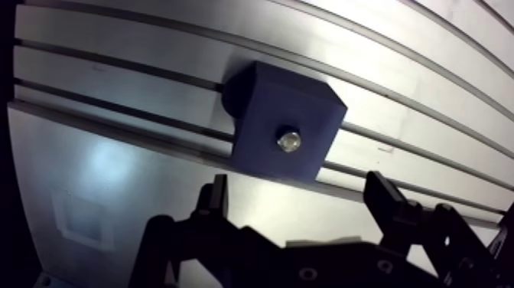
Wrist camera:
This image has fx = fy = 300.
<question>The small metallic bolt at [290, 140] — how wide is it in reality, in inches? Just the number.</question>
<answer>0.7</answer>
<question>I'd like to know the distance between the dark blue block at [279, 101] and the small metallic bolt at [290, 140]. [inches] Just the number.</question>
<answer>1.2</answer>
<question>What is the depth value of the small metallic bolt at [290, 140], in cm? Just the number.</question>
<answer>22.2</answer>
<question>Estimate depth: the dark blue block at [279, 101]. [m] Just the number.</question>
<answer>0.213</answer>
